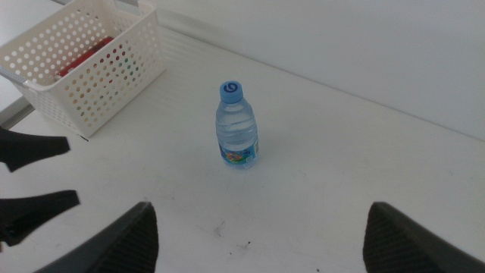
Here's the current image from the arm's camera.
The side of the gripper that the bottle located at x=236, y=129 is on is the left.
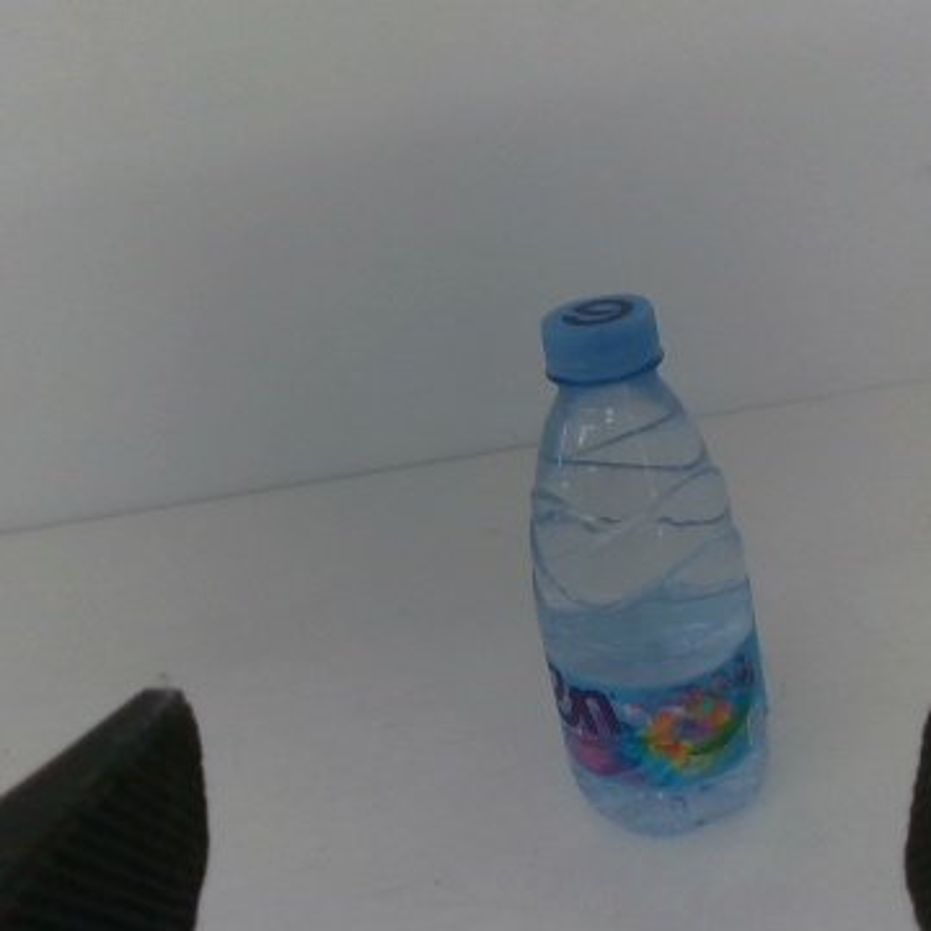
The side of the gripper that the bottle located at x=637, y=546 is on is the right.
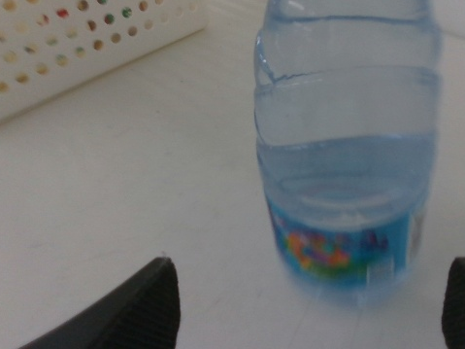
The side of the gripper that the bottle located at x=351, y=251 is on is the right.
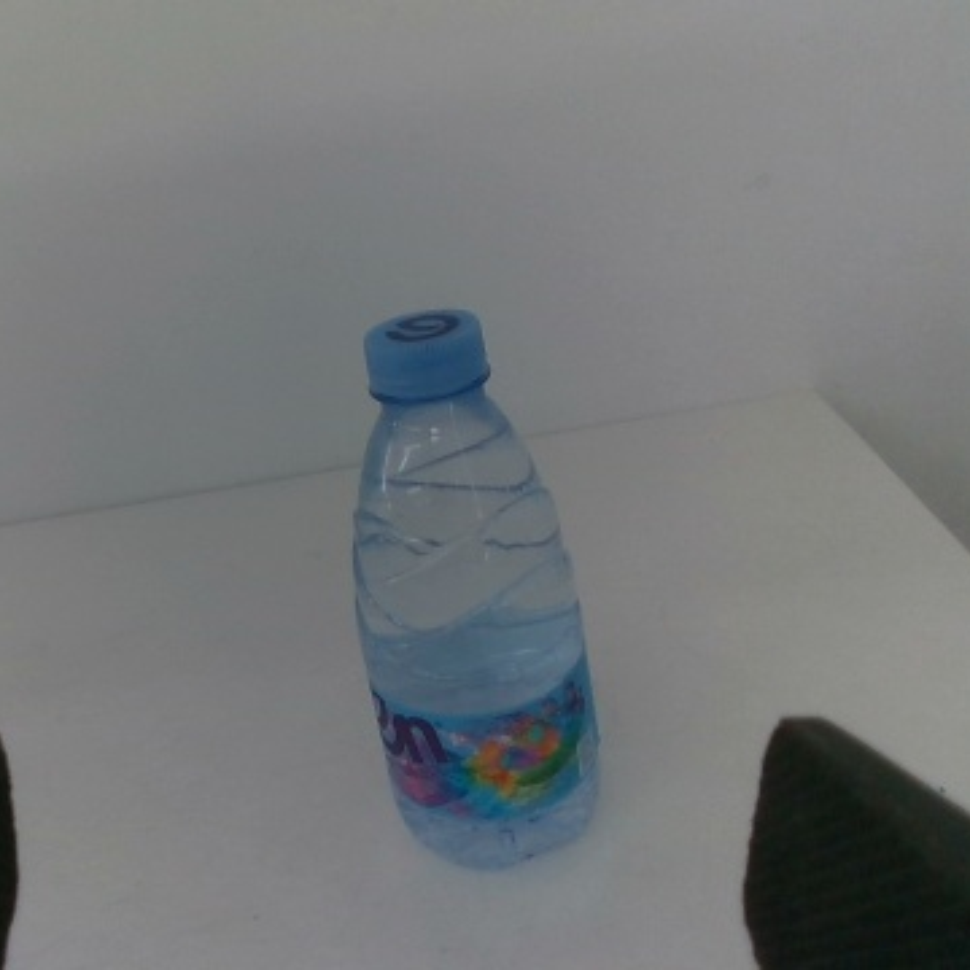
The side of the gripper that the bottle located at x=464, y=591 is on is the right.
